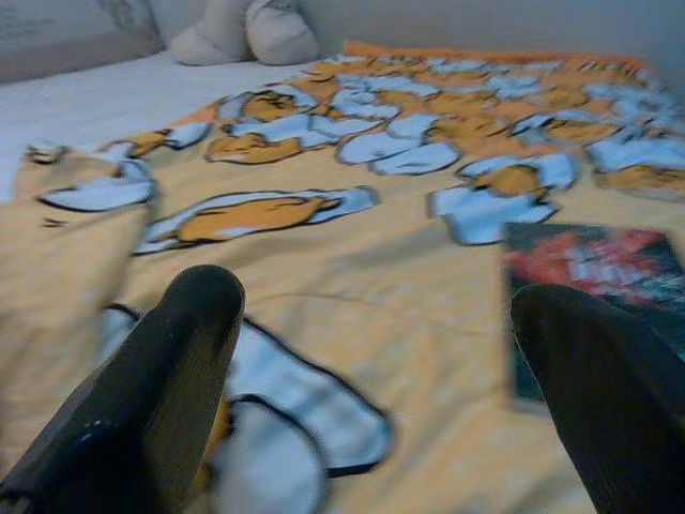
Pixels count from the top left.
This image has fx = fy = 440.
The front-to-back separation from the spot at (267, 439) back to the book located at (594, 268) is 81 millimeters.
The spot at (14, 227) is at a depth of 434 millimeters.
The estimated distance from the spot at (89, 300) to the book located at (594, 268) is 421 millimeters.
The spot at (89, 300) is at a depth of 360 millimeters.
